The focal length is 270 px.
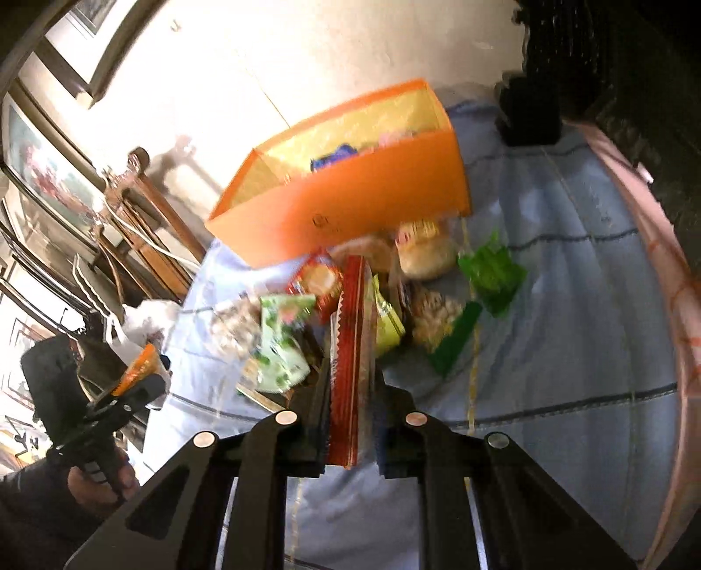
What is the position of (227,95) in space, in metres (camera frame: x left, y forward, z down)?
(0.245, 0.377, -0.397)

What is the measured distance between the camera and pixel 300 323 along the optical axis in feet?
0.813

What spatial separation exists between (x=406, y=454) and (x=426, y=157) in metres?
0.248

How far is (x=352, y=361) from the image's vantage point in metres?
0.098

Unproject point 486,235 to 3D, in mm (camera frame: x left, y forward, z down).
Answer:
(-146, 260, -68)

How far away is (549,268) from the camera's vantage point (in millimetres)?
210

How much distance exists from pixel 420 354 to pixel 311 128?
1.328 feet

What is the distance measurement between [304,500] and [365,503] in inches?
2.57

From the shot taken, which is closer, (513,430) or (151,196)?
(513,430)

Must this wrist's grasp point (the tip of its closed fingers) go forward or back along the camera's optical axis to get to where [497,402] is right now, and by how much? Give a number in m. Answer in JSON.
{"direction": "forward", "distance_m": 0.055}

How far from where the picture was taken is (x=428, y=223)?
0.846 feet

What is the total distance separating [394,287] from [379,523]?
0.718 feet

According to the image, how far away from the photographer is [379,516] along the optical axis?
17.5cm

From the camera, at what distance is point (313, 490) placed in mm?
210

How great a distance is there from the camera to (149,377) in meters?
0.155

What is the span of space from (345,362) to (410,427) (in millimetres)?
36

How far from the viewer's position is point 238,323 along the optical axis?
10.66 inches

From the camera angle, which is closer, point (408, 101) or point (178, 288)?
point (408, 101)

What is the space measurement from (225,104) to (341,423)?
587 millimetres

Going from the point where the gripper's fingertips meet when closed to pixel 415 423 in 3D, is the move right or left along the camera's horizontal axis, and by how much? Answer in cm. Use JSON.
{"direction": "right", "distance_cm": 1.8}

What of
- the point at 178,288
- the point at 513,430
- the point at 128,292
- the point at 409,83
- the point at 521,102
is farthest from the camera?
the point at 128,292

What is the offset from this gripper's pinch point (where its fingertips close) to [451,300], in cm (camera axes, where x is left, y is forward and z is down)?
(-8.8, 10.2, -3.5)

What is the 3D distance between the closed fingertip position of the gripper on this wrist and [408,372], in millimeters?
119

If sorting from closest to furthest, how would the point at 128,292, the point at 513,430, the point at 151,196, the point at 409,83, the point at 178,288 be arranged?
the point at 513,430, the point at 409,83, the point at 151,196, the point at 178,288, the point at 128,292

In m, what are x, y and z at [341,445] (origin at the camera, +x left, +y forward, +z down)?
(0.004, 0.083, 0.050)

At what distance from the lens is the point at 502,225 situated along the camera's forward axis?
0.841 feet

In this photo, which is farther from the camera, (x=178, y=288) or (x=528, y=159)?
(x=178, y=288)
